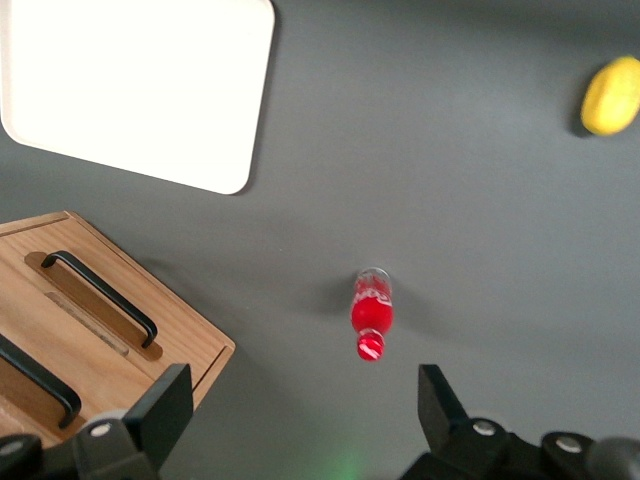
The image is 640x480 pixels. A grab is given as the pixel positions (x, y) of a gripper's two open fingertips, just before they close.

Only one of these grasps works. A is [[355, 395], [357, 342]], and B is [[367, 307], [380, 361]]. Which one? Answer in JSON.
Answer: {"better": "B", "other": "finger_hits_object"}

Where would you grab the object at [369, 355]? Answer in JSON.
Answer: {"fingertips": [[347, 335], [392, 336]]}

